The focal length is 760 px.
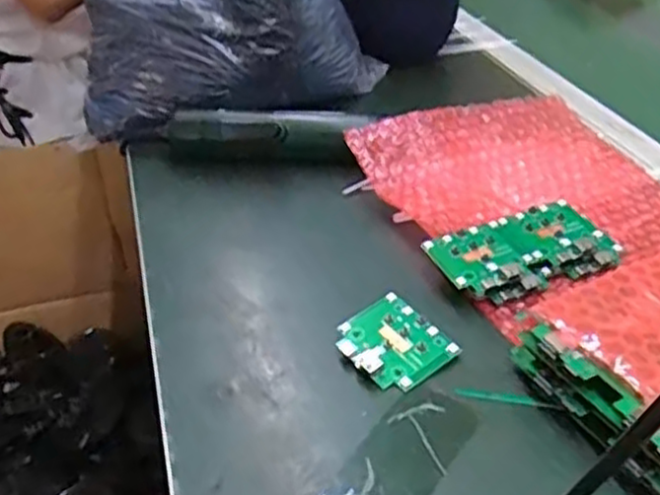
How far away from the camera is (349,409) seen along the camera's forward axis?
0.41m

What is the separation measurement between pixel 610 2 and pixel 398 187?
46.49 inches

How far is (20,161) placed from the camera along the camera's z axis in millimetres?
932

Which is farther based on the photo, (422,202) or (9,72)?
(9,72)

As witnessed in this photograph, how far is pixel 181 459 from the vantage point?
38.7 centimetres

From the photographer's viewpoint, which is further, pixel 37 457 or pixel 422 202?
pixel 37 457

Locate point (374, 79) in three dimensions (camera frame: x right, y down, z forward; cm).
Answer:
(4.6, -17.3, 78.5)

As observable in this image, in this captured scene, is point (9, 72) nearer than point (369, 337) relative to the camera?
No

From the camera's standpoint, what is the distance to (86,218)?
1020mm

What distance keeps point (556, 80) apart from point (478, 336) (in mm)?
522

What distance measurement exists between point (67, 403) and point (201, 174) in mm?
516

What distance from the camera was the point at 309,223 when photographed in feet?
1.89

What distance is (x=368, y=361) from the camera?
42.9 centimetres

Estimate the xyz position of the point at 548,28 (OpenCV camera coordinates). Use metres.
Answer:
(0.516, -0.520, 1.814)

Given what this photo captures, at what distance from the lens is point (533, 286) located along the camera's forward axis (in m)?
0.48

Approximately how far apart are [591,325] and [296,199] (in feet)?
0.91

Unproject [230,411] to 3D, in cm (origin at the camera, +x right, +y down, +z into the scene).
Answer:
(-5.4, 8.9, 41.3)

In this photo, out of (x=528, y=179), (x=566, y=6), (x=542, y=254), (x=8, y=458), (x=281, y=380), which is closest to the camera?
(x=281, y=380)

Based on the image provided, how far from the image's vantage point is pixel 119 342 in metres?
1.07

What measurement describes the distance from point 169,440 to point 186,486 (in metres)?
0.03

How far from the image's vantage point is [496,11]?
1.93 m

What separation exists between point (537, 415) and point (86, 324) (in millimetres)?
795

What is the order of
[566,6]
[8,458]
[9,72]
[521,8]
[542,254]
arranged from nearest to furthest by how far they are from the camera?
[542,254] → [8,458] → [9,72] → [566,6] → [521,8]
